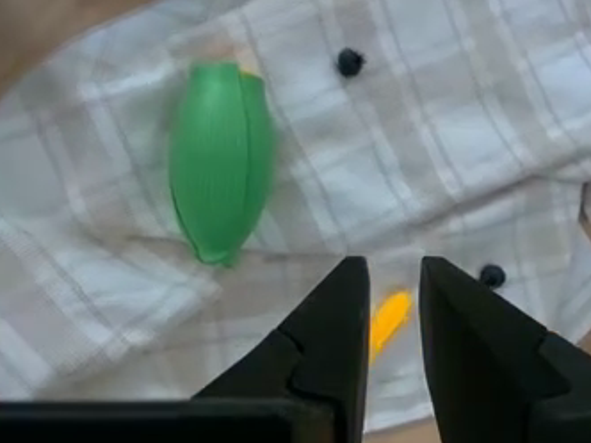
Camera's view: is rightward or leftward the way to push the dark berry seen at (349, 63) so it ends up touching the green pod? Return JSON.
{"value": "leftward"}
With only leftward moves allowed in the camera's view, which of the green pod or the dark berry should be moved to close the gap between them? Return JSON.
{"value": "the dark berry"}
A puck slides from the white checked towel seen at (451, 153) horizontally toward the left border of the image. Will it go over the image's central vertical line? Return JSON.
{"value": "yes"}
